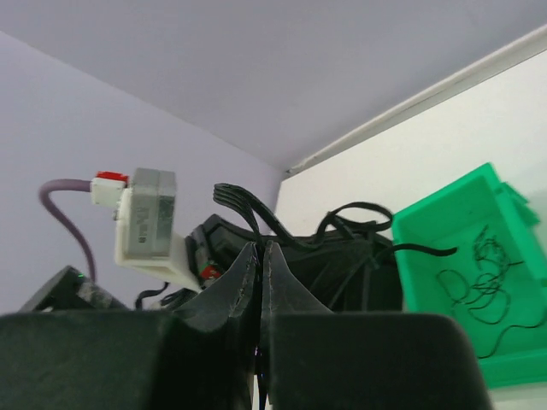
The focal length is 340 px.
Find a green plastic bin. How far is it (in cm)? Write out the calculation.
Position in the image: (491, 285)
Edges: (456, 181), (495, 387)
Size in the image = √((495 - 456)² + (387 - 181)²) = 210 px
Real size ≈ 19.3 cm
Depth = focal length × real size / size in the image = 340 × 19.3 / 210 = 31.2 cm
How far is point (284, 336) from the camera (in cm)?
3.2
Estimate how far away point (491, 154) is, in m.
0.404
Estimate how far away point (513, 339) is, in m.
0.306
